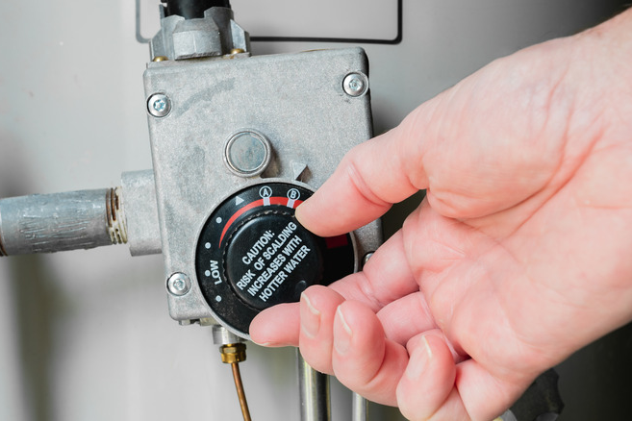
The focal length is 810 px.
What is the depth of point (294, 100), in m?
0.316
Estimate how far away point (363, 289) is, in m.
0.323
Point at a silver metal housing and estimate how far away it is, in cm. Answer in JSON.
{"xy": [264, 109], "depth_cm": 31.5}
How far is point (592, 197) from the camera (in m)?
0.260
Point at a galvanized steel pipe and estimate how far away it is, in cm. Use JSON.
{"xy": [51, 223], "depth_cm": 32.6}
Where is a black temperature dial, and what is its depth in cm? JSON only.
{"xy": [264, 254], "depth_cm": 30.2}
